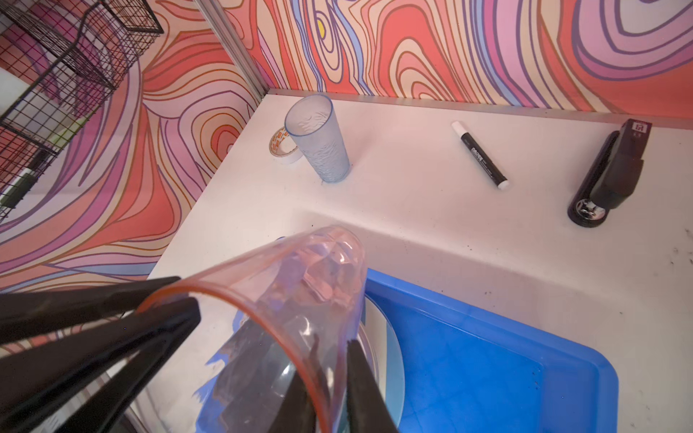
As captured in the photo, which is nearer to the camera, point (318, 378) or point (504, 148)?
point (318, 378)

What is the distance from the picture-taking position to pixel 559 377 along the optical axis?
0.803ft

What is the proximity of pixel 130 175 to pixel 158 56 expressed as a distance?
249 mm

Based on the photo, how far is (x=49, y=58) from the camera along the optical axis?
0.383 m

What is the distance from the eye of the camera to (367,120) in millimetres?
531

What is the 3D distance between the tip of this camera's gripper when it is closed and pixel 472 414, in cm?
29.3

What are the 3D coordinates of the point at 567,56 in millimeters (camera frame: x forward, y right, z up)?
(362, 352, 222)

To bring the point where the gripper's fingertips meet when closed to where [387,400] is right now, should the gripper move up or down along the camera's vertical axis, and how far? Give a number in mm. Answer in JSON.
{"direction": "down", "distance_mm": 147}

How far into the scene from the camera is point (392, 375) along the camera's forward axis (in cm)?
28.4

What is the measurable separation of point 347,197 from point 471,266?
0.756 ft

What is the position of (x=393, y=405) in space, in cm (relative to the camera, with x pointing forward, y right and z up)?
(27.3, 6.9, -20.0)

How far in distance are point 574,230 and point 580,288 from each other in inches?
2.84

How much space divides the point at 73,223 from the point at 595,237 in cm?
86.5

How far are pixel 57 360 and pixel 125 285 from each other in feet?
0.098

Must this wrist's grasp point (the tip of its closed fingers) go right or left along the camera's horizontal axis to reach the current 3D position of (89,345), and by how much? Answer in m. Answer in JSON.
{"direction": "left", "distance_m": 0.070}

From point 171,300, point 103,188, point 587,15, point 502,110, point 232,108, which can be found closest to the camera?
point 171,300

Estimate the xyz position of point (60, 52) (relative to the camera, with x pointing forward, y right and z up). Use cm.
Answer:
(39.0, -43.7, 24.6)

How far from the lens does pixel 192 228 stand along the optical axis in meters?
0.568

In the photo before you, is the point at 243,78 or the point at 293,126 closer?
the point at 293,126

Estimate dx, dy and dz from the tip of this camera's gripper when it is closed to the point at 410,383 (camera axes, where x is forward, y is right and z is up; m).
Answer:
(0.213, 0.100, -0.150)

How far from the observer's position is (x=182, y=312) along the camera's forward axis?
9.5 cm

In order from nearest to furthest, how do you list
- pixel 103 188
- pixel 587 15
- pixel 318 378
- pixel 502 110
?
pixel 318 378
pixel 587 15
pixel 502 110
pixel 103 188

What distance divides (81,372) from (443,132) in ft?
1.683

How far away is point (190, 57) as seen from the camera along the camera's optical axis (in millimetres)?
572

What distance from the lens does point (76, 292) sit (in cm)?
8.1

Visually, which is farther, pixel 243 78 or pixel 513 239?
pixel 243 78

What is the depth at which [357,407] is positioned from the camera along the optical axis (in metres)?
0.063
